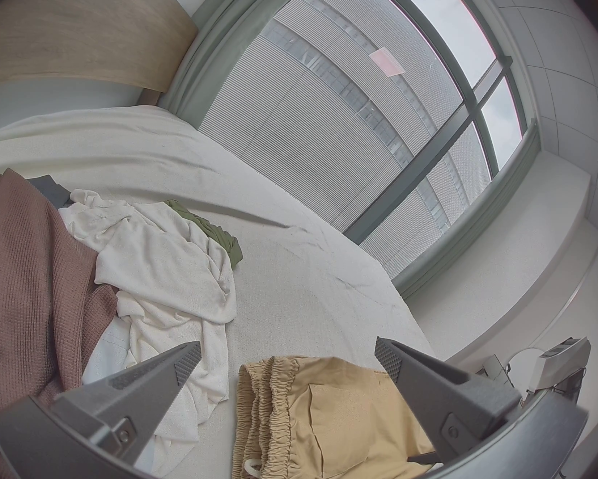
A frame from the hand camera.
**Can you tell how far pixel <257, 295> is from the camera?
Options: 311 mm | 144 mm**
311 mm

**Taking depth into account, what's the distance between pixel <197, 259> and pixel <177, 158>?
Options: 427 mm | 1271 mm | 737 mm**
427 mm

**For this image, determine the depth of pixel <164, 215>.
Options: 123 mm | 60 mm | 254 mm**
254 mm

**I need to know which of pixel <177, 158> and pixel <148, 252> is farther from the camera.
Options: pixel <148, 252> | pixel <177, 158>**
pixel <177, 158>

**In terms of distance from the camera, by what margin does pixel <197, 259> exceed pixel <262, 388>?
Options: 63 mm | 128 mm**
63 mm

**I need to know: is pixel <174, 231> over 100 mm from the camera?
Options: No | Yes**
Yes

